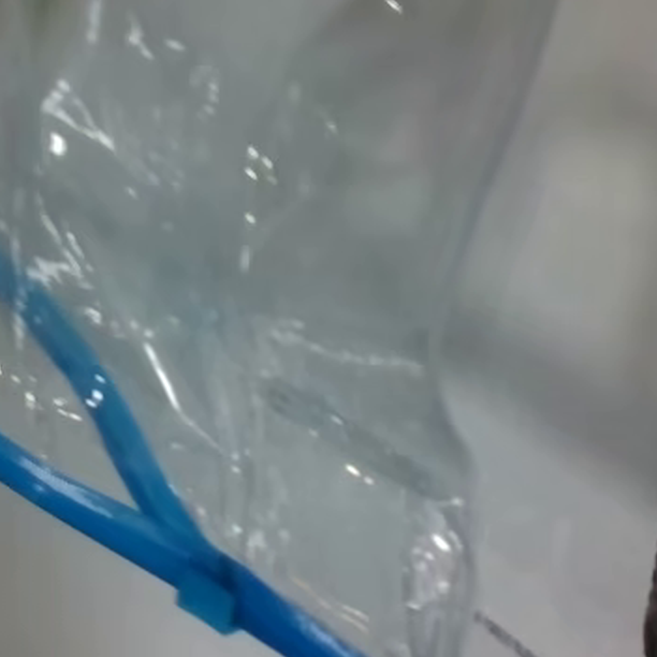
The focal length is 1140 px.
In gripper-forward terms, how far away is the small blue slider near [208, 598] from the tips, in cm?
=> Roughly 5 cm ahead of the tips.
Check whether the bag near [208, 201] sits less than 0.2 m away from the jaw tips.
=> Yes
